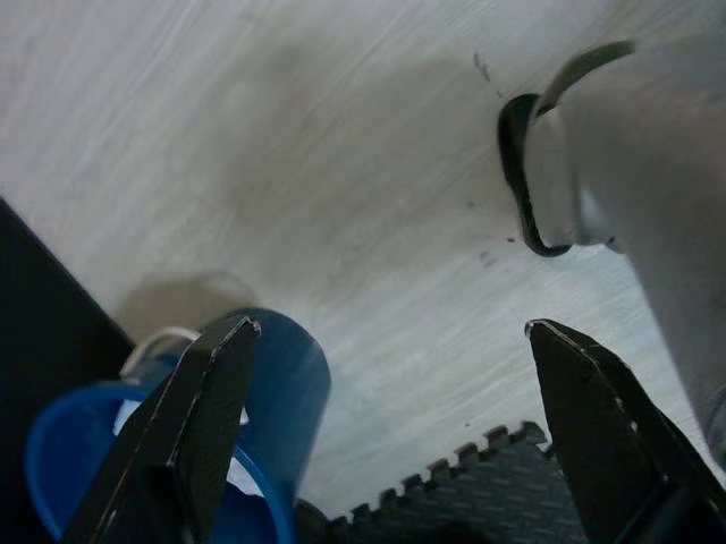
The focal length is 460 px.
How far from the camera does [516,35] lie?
1.613 feet

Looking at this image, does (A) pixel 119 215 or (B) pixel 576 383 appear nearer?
(B) pixel 576 383

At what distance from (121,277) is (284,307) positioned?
9.87 inches

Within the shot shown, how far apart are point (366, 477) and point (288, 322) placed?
0.26 m

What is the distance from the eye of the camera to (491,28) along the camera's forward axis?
495 millimetres

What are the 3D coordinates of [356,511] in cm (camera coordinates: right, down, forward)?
(-1.8, 36.9, 70.9)

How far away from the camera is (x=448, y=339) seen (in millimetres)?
615

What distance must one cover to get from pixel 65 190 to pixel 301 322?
0.38 meters

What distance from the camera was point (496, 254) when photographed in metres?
0.56

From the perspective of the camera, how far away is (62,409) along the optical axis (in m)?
0.44

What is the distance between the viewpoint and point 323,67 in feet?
1.77

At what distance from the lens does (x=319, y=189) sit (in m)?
0.58

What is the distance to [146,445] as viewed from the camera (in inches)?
2.64

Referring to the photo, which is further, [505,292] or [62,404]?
[505,292]

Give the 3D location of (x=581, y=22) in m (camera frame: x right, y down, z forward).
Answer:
(0.220, -0.259, 0.475)

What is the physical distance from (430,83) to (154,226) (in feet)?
1.36

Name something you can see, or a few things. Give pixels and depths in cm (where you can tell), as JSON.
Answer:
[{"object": "blue bin", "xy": [268, 397]}, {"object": "floor", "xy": [339, 170], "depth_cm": 56.8}]

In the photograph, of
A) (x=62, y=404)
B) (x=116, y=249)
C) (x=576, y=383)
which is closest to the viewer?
(x=576, y=383)
